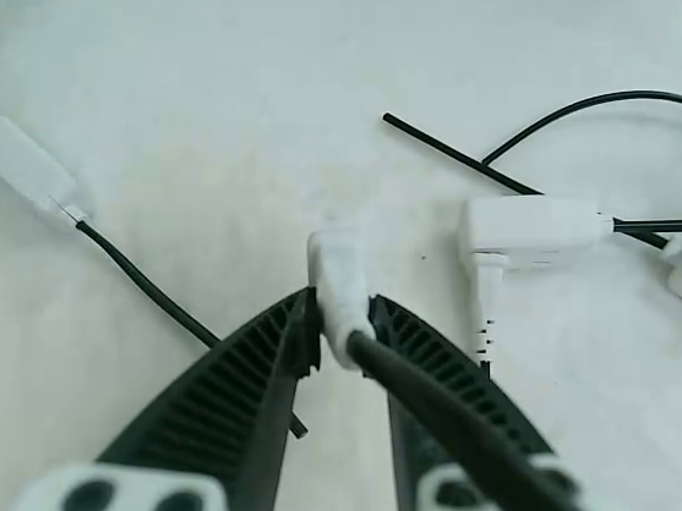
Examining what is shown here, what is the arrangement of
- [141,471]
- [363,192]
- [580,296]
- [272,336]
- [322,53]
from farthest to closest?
[322,53] > [363,192] > [580,296] > [272,336] > [141,471]

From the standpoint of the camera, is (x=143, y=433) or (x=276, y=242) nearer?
(x=143, y=433)

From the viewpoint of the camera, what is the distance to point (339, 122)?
0.271 meters

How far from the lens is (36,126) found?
0.294 metres

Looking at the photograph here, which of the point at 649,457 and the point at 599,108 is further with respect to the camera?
the point at 599,108

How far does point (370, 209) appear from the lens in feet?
0.807

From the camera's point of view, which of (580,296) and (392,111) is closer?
(580,296)

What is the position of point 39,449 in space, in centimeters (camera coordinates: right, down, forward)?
(-11.0, 7.1, 20.8)

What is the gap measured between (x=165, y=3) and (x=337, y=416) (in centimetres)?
26.2

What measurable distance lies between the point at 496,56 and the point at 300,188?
12.8cm

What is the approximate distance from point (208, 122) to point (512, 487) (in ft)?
0.816

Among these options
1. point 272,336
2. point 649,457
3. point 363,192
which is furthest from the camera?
point 363,192

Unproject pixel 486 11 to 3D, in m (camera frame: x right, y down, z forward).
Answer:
(0.081, -0.135, 0.303)

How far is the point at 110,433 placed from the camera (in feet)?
0.686

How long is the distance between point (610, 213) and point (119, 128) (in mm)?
238

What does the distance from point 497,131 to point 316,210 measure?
95 millimetres

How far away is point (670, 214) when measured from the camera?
0.769 feet

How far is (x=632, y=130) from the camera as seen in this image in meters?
0.257

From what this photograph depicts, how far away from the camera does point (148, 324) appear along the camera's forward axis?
0.229m

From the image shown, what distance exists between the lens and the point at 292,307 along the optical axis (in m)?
0.134

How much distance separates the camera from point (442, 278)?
8.95 inches

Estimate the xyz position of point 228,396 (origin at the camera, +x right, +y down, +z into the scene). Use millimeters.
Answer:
(-20, 25, 99)

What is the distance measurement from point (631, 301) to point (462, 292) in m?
0.065
